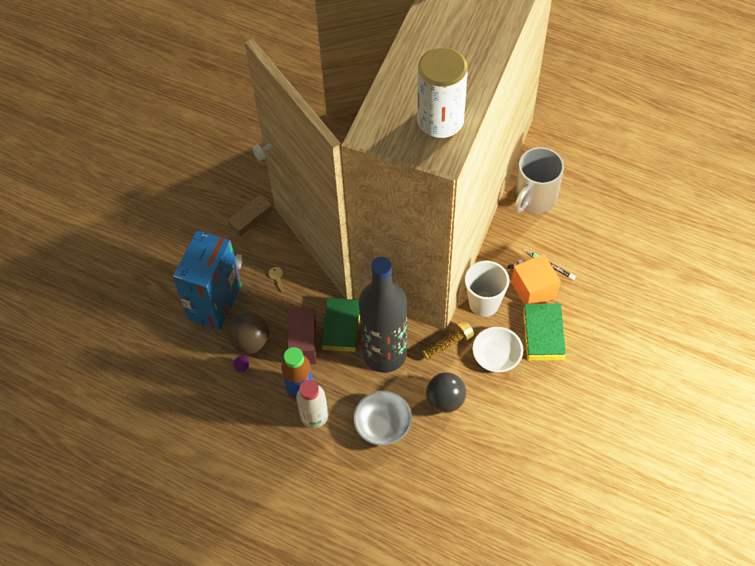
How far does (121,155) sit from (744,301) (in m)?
1.173

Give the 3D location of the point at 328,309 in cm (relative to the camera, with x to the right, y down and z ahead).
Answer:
(-8.5, 4.5, 197.7)

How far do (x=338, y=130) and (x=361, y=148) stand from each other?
1.958 ft

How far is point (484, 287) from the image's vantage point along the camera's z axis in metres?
2.003

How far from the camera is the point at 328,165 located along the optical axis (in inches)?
65.71

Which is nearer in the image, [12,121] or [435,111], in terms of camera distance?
[435,111]

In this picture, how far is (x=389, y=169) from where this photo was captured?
161.2 centimetres

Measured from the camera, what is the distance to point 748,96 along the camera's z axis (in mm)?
2209

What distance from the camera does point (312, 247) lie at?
201.8cm

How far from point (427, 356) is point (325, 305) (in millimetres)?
209

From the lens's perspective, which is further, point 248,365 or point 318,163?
point 248,365

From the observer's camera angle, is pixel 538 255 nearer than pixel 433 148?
No

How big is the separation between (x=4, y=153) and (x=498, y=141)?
969 mm

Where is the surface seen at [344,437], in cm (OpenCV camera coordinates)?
(-5.4, 25.5, 188.8)

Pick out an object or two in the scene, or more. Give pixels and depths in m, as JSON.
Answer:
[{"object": "mug", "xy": [540, 172], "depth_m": 2.108}, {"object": "ball", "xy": [446, 392], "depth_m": 1.854}]

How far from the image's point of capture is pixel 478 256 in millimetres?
2050

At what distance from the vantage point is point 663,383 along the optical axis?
6.307ft

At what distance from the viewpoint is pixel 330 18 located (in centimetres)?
196.4
